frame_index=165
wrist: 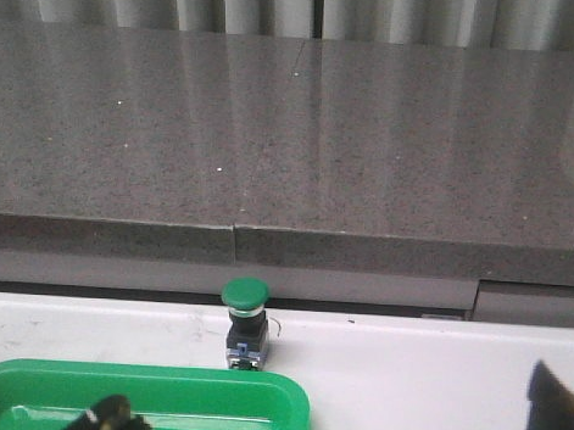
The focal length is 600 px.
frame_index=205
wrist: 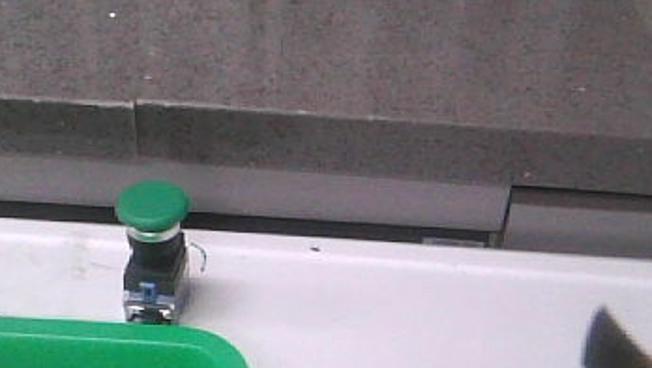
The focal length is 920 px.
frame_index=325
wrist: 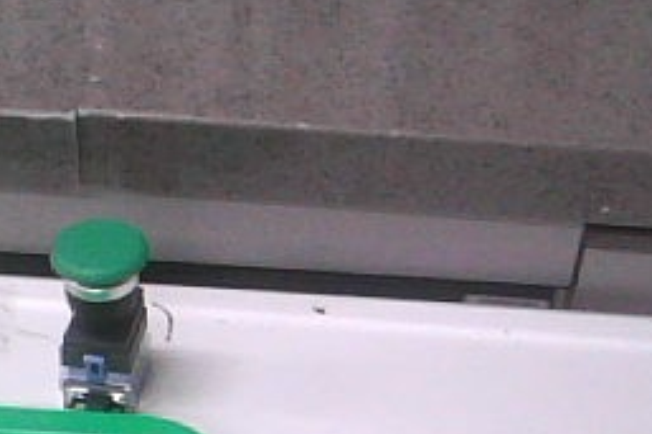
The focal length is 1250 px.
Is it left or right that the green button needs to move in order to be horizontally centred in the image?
right

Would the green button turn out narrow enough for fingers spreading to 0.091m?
yes

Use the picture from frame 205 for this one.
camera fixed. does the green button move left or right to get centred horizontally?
right

